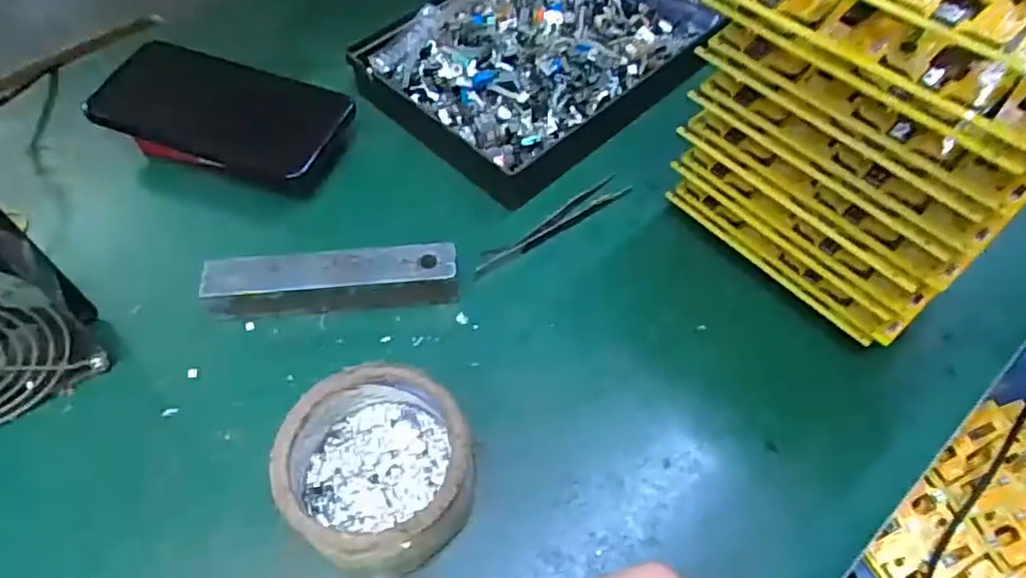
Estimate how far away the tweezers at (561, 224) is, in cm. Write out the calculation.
Opposite edges: (474, 279), (628, 186)
Physical size across the view ≈ 11.1 cm
Apparent size = √((628 − 474)² + (279 − 186)²) = 180 px
Focal length ≈ 670 px
Depth = focal length × physical size ÷ apparent size = 670 × 11.1 ÷ 180 = 41.3 cm
